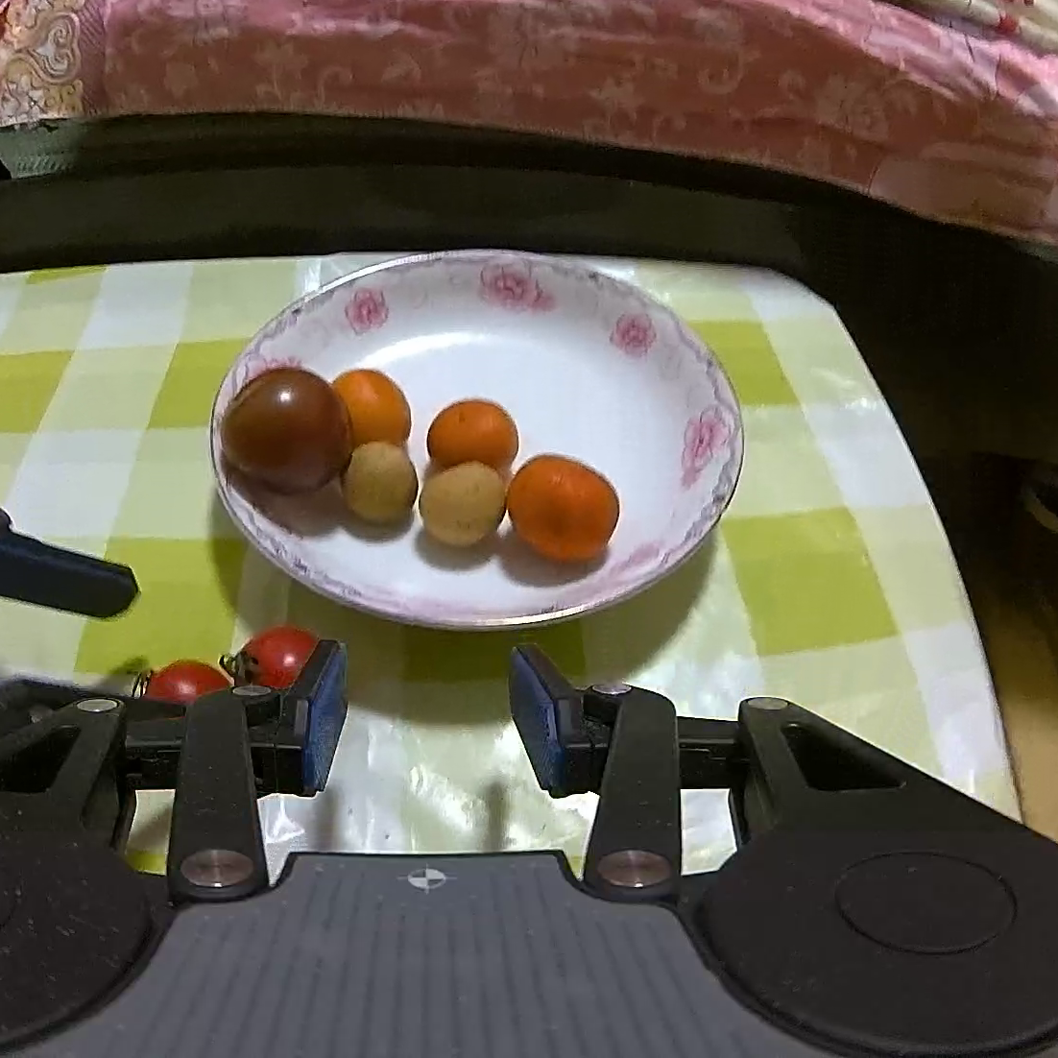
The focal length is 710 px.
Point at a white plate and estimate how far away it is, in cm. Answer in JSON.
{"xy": [599, 375], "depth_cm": 27.6}
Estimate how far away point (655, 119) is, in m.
0.298
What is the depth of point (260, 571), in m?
0.234
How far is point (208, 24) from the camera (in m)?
0.286
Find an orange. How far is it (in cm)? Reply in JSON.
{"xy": [562, 505], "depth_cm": 20.5}
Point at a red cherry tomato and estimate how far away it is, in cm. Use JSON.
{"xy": [274, 657], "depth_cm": 18.0}
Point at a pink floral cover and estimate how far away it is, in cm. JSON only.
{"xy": [476, 19], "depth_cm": 27.7}
